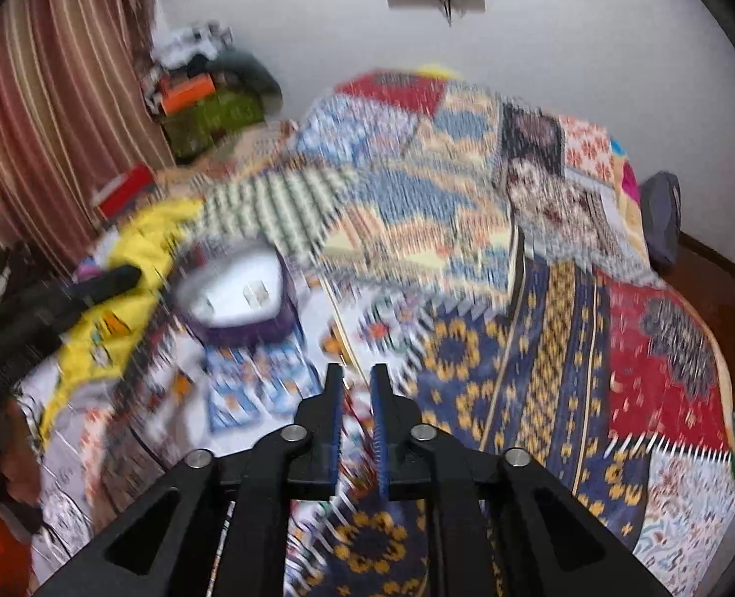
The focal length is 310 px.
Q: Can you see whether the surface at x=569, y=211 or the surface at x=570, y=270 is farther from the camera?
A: the surface at x=569, y=211
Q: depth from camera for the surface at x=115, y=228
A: 68.2 cm
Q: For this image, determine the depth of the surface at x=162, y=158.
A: 136.7 cm
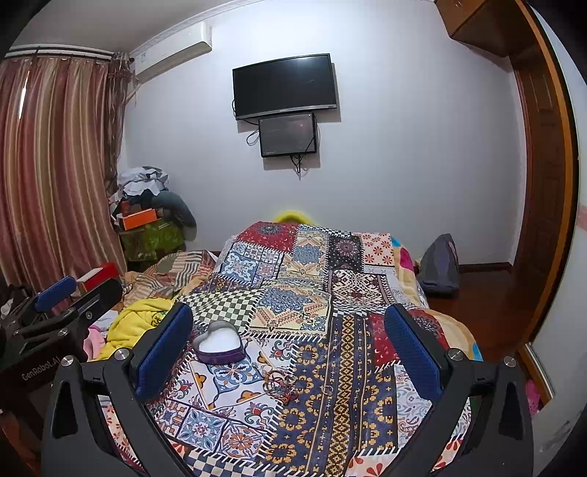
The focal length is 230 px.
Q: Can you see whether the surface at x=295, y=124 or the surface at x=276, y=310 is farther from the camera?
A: the surface at x=295, y=124
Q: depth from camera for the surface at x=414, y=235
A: 154.8 cm
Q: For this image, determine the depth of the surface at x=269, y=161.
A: 159.6 cm
